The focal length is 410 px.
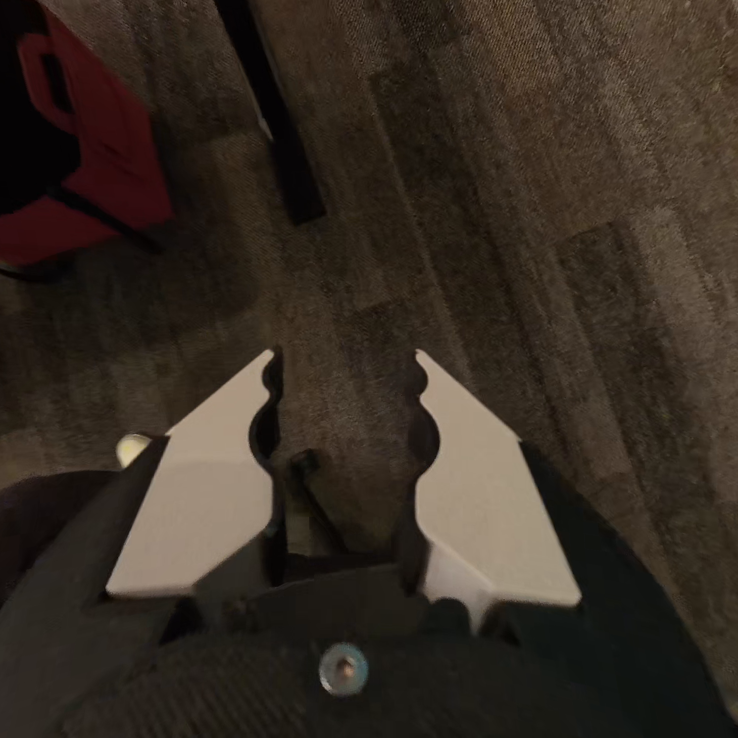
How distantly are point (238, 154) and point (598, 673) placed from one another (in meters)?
1.104

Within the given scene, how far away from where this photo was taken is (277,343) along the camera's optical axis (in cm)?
92.3

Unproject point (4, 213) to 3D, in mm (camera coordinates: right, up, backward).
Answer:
(-641, 270, -688)

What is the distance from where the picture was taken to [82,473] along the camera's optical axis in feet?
1.265

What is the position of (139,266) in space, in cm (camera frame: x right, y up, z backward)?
(-55.0, 24.1, -94.7)

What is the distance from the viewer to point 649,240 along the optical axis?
2.975 ft

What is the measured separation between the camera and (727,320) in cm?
88.9

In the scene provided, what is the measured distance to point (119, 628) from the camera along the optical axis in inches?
2.11

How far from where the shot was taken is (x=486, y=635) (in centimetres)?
6.6

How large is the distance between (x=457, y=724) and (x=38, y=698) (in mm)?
51

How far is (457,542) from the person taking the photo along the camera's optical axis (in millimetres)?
69

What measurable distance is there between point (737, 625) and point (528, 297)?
0.786m

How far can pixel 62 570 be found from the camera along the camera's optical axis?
2.38 inches

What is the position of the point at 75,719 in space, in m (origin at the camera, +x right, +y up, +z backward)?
(-0.033, -0.039, -0.042)

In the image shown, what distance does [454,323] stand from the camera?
91.2 centimetres
